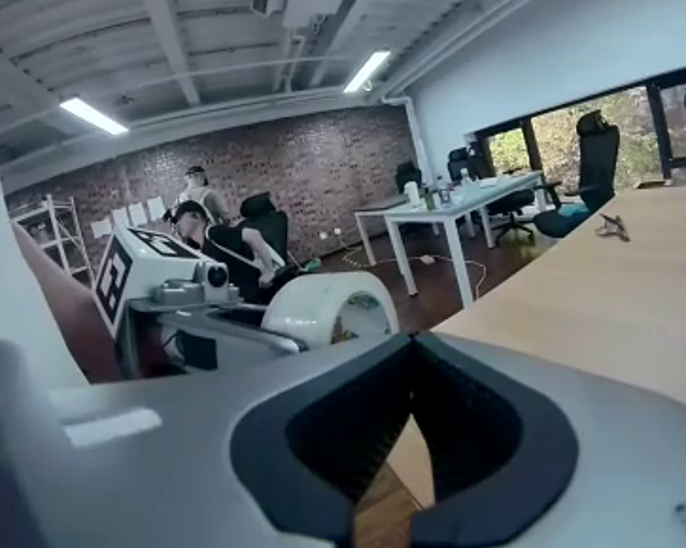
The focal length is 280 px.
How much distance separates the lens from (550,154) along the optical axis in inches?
106.97

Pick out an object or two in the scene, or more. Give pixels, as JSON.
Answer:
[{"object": "tape roll", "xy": [331, 305]}]

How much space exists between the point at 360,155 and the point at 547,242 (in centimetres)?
338.3

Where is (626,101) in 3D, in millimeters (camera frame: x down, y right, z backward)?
(-1564, 2744, -1572)

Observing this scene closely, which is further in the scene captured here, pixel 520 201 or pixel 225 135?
pixel 225 135

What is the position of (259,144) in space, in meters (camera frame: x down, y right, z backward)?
(-1.923, -1.362, -4.186)

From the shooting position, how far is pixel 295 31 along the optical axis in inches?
85.98

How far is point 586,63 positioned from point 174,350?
3.572 m

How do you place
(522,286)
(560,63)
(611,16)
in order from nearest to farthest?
(522,286)
(611,16)
(560,63)

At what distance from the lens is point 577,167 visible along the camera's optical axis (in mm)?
2471

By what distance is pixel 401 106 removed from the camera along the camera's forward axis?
4.530 metres

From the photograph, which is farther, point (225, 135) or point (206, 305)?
point (225, 135)

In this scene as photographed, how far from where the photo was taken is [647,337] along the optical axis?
0.259 m

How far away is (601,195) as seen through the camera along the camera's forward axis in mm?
1324

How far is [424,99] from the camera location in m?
4.115

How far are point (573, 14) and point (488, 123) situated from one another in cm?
182.8

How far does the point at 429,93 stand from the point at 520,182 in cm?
314.3

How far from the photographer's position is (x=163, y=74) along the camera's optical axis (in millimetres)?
2831
